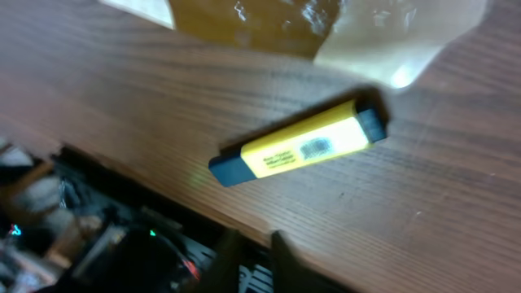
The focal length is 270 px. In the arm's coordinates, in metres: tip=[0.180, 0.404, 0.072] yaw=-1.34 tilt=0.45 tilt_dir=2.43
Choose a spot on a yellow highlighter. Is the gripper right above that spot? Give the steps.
Yellow highlighter: at (343, 130)
Where the gripper would land: (304, 135)
Error right in the picture ≈ 0.019 m
Error up in the picture ≈ 0.008 m
Picture right, in the arm's axes = (cos(yaw), sin(yaw)) = (cos(-1.34), sin(-1.34)) = (0.229, -0.973)
Picture up, in the arm's axes = (-sin(yaw), cos(yaw)) = (0.973, 0.229)
Move = error right × picture right + error up × picture up = 0.019 × (0.229, -0.973) + 0.008 × (0.973, 0.229) = (0.012, -0.017) m
Goal = tip + move = (0.180, 0.404) + (0.012, -0.017) = (0.192, 0.387) m
Length of the move = √(0.012² + (-0.017)²) = 0.021 m
Lined up (within 0.02 m)? 0.021 ≥ 0.02, so no
